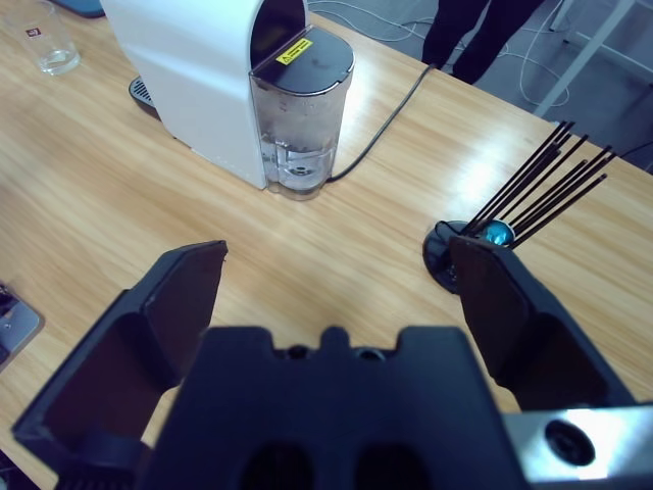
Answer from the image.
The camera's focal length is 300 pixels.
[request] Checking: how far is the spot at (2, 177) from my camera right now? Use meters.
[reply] around 0.387 meters
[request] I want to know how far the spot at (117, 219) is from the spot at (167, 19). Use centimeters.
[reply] around 23.4 centimeters
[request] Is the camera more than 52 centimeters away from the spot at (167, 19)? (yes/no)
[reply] no
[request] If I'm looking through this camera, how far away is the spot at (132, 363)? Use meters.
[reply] around 0.072 meters
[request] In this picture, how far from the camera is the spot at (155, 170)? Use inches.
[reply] around 16.3 inches
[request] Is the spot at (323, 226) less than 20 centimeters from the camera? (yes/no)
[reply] no
